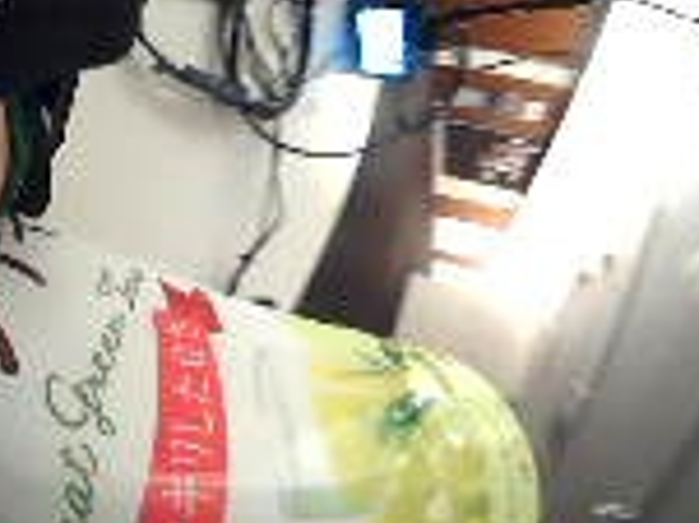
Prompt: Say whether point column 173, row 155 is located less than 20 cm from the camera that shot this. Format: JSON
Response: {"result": false}

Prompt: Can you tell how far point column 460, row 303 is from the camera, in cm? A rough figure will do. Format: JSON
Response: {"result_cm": 150}

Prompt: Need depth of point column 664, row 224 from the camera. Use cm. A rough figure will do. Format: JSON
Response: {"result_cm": 70}

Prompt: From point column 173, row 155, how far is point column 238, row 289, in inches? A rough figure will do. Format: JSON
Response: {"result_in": 7}

